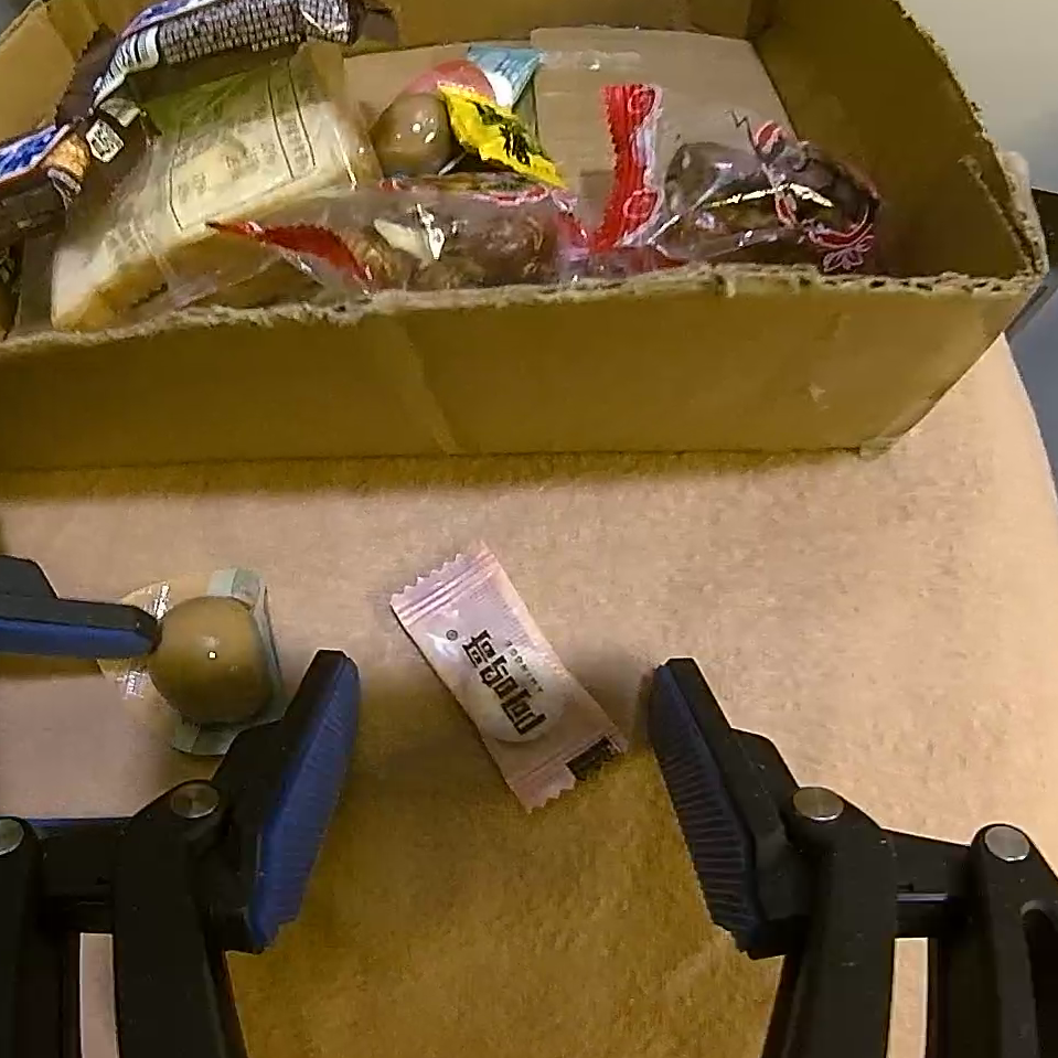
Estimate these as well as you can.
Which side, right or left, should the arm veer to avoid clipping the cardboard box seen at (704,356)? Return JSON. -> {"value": "left"}
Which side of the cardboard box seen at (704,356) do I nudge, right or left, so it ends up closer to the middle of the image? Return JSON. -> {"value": "right"}
